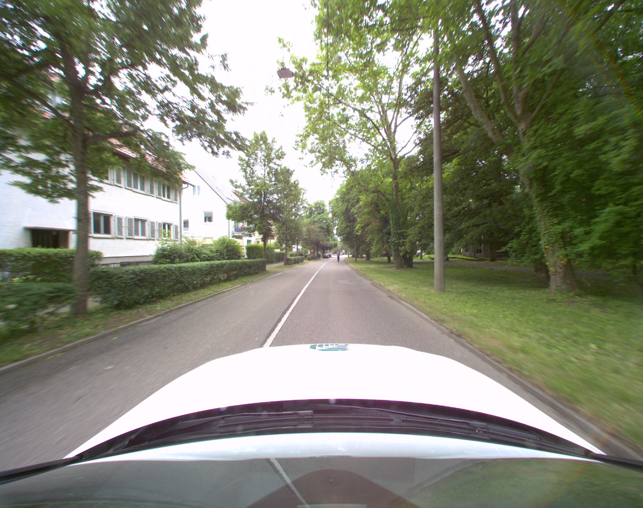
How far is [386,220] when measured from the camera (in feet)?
72.6

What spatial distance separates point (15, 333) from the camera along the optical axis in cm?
406

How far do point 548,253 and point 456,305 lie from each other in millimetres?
3780

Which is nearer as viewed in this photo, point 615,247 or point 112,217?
point 615,247

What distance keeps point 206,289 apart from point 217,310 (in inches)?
141

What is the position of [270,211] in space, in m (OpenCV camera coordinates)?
(-4.66, -3.37, 20.26)

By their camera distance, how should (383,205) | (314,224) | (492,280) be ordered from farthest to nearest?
(314,224) → (383,205) → (492,280)

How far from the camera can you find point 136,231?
573 inches

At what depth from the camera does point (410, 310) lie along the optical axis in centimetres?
637

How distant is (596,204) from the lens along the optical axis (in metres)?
6.84

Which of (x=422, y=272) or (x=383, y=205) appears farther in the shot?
(x=383, y=205)

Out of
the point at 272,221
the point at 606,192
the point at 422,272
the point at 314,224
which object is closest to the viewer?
the point at 606,192

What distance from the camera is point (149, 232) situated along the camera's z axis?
15424 mm

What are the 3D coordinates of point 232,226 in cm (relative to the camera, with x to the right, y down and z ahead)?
(-1075, -296, 2758)

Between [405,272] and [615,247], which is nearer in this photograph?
[615,247]

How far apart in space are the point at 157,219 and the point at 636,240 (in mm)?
21635

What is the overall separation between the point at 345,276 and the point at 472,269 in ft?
30.4

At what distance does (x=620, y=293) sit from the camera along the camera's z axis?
7.35m

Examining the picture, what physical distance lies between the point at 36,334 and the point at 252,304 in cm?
433

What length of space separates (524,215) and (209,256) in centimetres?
1729

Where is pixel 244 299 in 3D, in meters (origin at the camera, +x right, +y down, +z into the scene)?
(-2.77, 1.59, 8.18)

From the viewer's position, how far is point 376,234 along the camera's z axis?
70.3 feet

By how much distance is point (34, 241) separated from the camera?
31.2 feet
